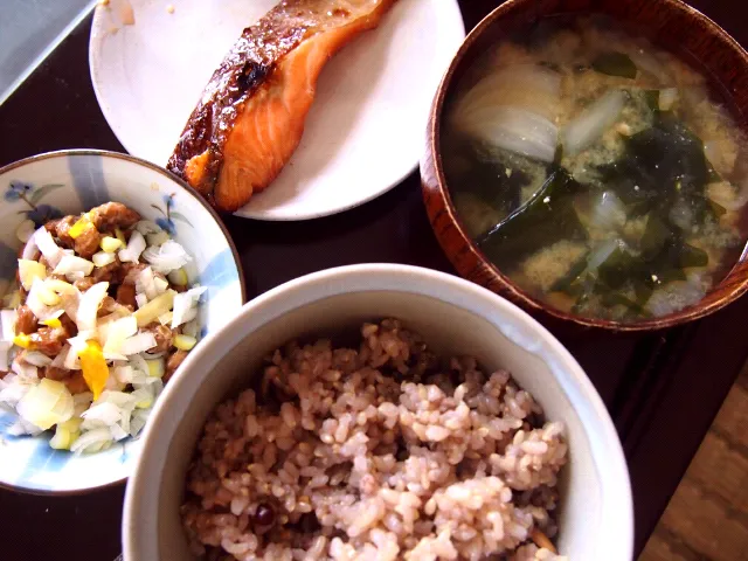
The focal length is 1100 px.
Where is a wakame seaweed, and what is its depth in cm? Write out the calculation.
Position in the image: (537, 222)
Opposite edges: (490, 257), (582, 187)
Size in the image = sqrt((582 - 490)^2 + (257 - 187)^2) = 116 px
Physical size ≈ 4.1 cm
Depth = focal length * physical size / size in the image = 1100 * 4.1 / 116 = 38.9 cm
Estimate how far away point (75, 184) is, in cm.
40.2
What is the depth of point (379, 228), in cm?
42.8
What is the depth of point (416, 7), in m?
0.454
